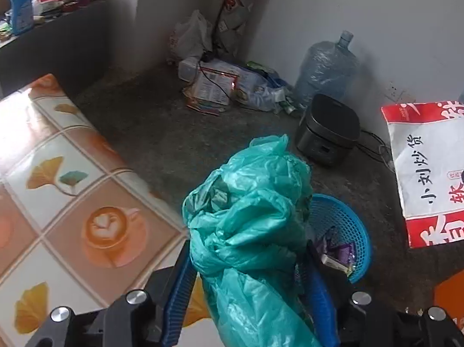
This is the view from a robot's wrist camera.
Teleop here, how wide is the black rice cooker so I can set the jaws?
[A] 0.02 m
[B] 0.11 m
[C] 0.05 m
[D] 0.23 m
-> D
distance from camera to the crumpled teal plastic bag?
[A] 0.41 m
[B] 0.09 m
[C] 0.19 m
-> B
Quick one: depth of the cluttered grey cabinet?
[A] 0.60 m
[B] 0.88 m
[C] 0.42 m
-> A
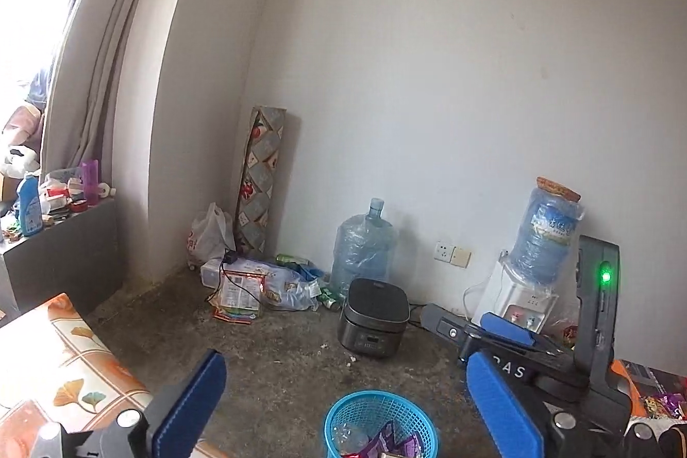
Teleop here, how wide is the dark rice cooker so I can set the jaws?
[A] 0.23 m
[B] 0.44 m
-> A
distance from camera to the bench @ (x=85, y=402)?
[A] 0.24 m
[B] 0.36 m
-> A
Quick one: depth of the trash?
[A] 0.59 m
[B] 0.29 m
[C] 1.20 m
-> A
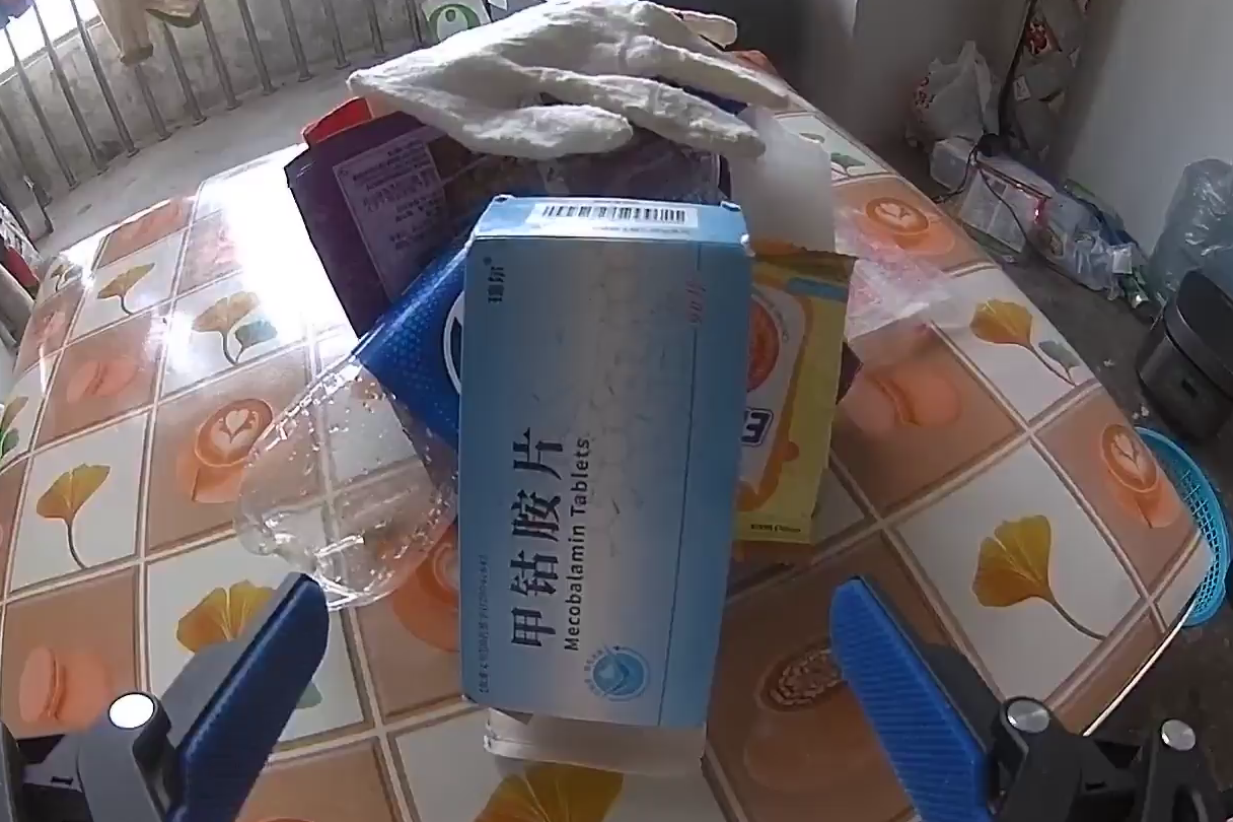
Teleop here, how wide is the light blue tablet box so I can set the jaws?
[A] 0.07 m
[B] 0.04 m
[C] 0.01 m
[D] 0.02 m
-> A
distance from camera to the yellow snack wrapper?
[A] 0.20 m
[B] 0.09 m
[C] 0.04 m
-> A
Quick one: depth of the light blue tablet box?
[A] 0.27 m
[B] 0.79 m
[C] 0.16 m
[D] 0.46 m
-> C
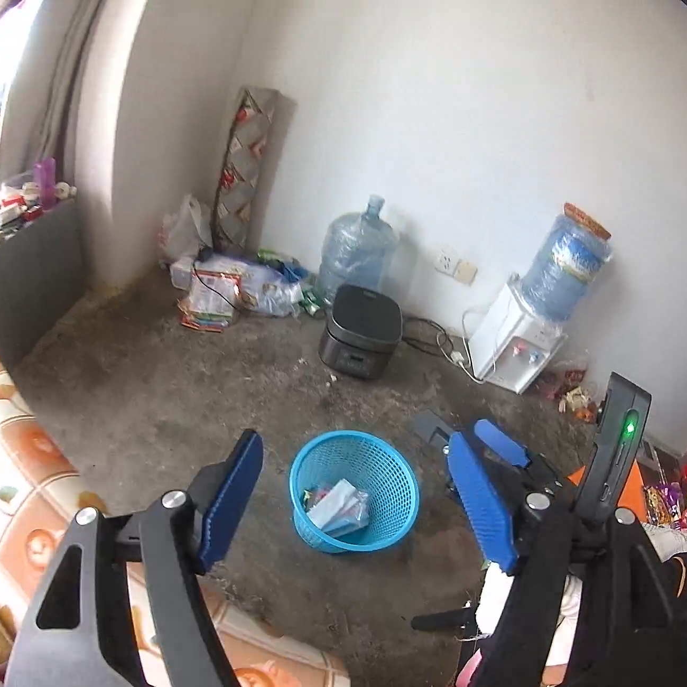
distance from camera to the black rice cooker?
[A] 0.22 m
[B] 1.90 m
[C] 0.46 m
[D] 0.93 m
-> D
